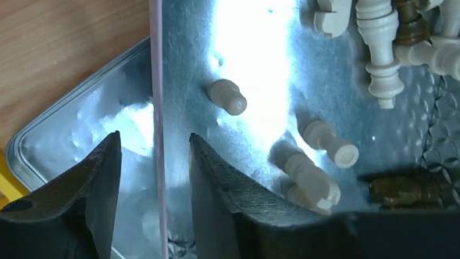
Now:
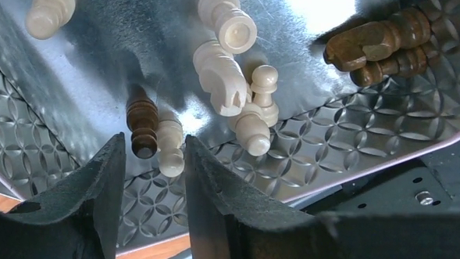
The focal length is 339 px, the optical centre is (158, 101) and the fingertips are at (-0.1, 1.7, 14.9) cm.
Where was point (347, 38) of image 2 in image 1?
[388, 182]
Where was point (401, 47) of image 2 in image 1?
[420, 200]
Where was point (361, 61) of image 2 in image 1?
[394, 200]
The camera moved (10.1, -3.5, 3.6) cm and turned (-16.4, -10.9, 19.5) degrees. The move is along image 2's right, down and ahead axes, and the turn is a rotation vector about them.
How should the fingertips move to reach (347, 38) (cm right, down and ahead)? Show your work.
Same point in image 1: (388, 182)
Lens distortion: small
Corrected for the turn = (388, 182) rotated by (16.4, 10.9, -19.5) degrees = (499, -18)
Disparity in x = 499 - 347 = 152 px
Pixels from centre = 499 - 158 = 341 px
Depth = (focal length * move right - pixels from centre * move ahead) / disparity = (339 * 10.1 - 341 * 3.6) / 152 = (3423.9 - 1227.6) / 152 = 2196.3 / 152 = 14.4 cm
Right of the camera = (x - centre x) * depth / focal length = (347 - 158) * 14.4 / 339 = 8.0 cm
Down from the camera = (y - centre y) * depth / focal length = (38 - 101) * 14.4 / 339 = -2.7 cm
From the fingertips = (right, down, depth) - fingertips = (8.0, -2.7, 14.4) - (-0.1, 1.7, 14.9) = (8.1, -4.4, -0.5) cm
Between the fingers? no
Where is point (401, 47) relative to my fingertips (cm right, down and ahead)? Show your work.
Same point in image 1: (420, 200)
Lens distortion: small
Corrected for the turn = (420, 200) rotated by (16.4, 10.9, -19.5) degrees = (545, -11)
Disparity in x = 545 - 401 = 144 px
Pixels from centre = 545 - 158 = 387 px
Depth = (focal length * move right - pixels from centre * move ahead) / disparity = (339 * 10.1 - 387 * 3.6) / 144 = (3423.9 - 1393.2) / 144 = 2030.7 / 144 = 14.1 cm
Right of the camera: about 10.3 cm
Down from the camera: about -2.3 cm
From the fingertips = (right, down, depth) - fingertips = (10.3, -2.3, 14.1) - (-0.1, 1.7, 14.9) = (10.4, -4.0, -0.8) cm
Between the fingers? no
